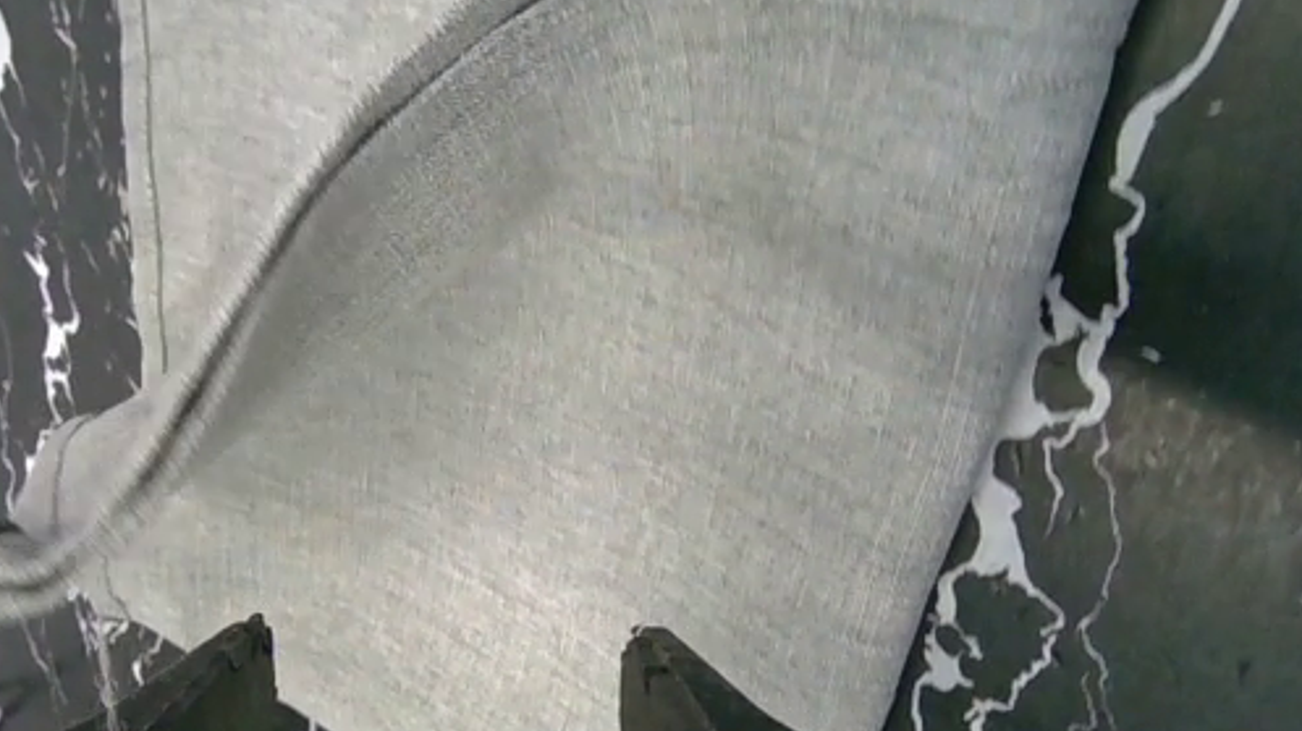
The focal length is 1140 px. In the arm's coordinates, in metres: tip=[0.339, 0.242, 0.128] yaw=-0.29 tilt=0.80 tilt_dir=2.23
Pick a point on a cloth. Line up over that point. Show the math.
Cloth: at (606, 155)
Going straight down, the gripper lands at: (794, 429)
Error right in the image ≈ -0.049 m
Error up in the image ≈ 0.047 m
Image right, in the arm's axes = (cos(yaw), sin(yaw)) = (cos(-0.29), sin(-0.29)) = (0.958, -0.286)
Image up, in the arm's axes = (-sin(yaw), cos(yaw)) = (0.286, 0.958)
Move = error right × image right + error up × image up = -0.049 × (0.958, -0.286) + 0.047 × (0.286, 0.958) = (-0.034, 0.059) m
Target = tip + move = (0.339, 0.242) + (-0.034, 0.059) = (0.305, 0.301) m
Distance to move = √((-0.034)² + 0.059²) = 0.068 m
Lined up before moving (within 0.02 m)? 0.068 ≥ 0.02, so no
